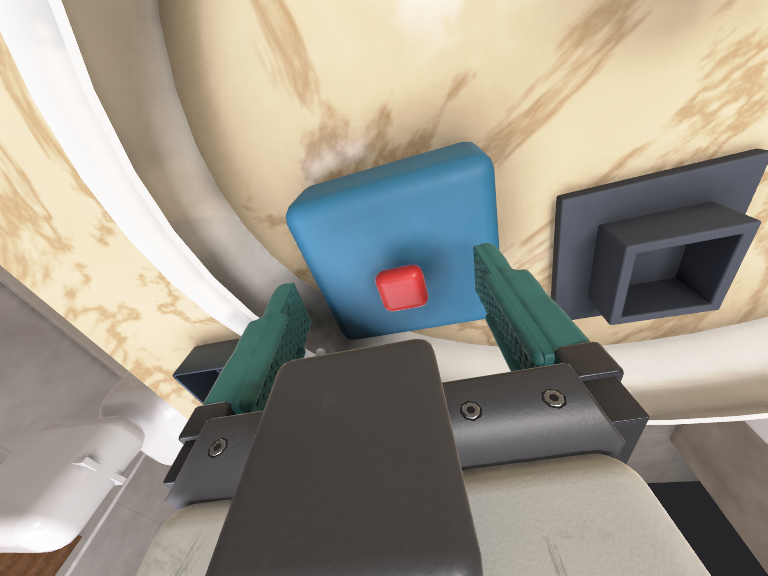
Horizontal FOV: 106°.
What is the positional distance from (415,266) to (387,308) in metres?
0.036

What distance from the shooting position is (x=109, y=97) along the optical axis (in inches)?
6.42

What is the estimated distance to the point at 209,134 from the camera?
0.218m

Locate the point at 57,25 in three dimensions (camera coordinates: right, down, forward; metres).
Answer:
(-0.121, -0.097, 0.107)

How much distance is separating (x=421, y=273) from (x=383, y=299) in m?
0.031

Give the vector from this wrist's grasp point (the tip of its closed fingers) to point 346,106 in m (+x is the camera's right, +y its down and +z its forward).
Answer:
(-0.027, -0.125, 0.044)

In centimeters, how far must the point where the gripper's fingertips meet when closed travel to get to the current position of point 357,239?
5.2

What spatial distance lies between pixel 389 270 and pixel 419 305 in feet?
0.103

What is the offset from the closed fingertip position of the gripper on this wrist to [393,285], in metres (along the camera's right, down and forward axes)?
(0.005, 0.000, 0.026)

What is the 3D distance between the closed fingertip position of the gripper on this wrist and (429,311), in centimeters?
8.1

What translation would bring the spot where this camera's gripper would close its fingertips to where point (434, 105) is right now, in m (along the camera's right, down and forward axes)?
(0.033, -0.124, 0.040)

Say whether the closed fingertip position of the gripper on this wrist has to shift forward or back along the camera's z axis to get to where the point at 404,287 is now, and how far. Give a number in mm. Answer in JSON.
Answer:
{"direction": "forward", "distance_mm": 26}

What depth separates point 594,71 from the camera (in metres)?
0.183

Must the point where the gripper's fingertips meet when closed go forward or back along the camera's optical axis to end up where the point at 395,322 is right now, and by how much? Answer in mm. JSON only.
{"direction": "forward", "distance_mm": 79}

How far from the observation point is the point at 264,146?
220 mm

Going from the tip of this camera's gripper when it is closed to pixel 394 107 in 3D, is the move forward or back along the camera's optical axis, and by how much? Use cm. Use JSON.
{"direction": "forward", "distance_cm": 4.2}

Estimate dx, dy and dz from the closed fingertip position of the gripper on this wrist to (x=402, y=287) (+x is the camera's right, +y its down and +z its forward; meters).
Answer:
(0.011, 0.001, 0.026)

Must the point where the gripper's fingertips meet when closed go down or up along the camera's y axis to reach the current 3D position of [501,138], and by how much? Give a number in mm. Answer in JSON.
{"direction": "up", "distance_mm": 106}

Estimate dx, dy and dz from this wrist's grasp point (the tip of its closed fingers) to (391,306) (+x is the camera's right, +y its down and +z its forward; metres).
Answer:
(0.004, 0.014, 0.036)

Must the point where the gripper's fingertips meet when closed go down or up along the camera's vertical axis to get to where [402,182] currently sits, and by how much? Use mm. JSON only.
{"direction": "up", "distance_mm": 63}
